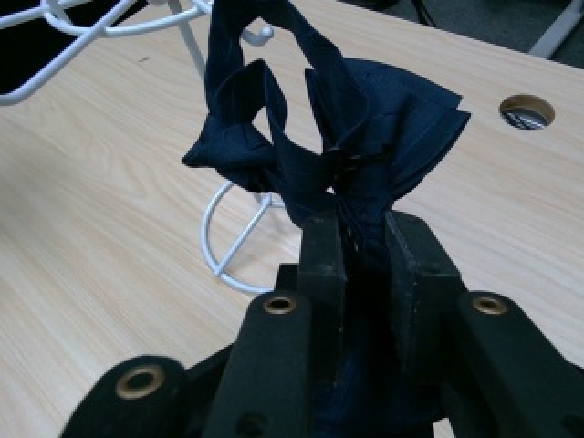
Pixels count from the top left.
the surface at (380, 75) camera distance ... 117 mm
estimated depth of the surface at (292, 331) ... 64 mm
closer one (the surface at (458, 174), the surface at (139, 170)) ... the surface at (458, 174)
